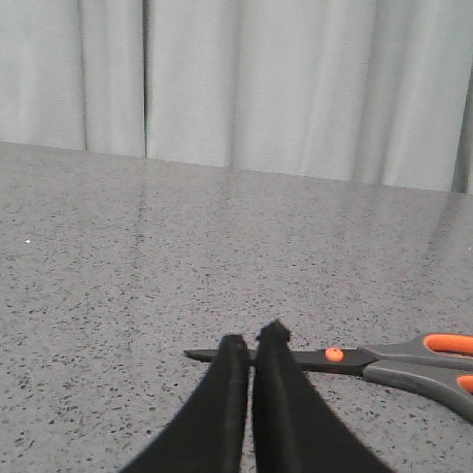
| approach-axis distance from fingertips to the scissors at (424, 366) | 135 mm |
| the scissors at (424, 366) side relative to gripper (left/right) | Right |
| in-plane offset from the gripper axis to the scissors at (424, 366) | Right: 94 mm, then down: 96 mm |
